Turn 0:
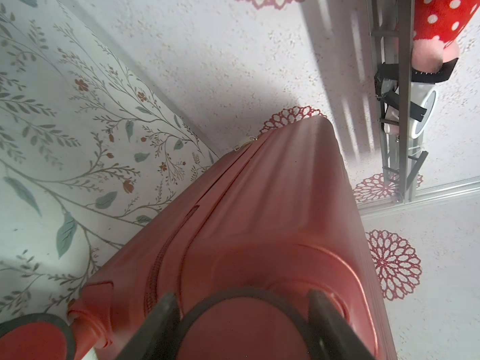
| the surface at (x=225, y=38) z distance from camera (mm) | 360 |
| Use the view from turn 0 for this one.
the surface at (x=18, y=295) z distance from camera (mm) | 185 |
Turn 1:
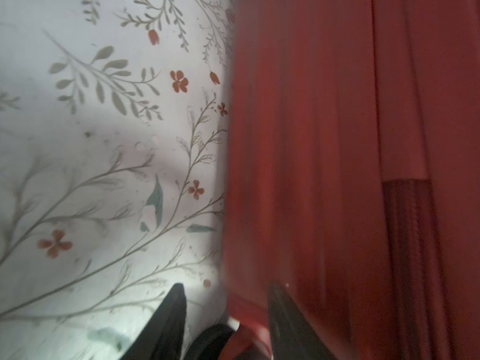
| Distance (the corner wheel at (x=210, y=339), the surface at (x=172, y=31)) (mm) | 211 |
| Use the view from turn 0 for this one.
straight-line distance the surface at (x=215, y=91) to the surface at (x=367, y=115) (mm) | 329 |
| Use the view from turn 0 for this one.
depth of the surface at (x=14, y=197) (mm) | 197 |
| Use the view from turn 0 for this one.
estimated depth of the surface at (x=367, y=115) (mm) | 479 |
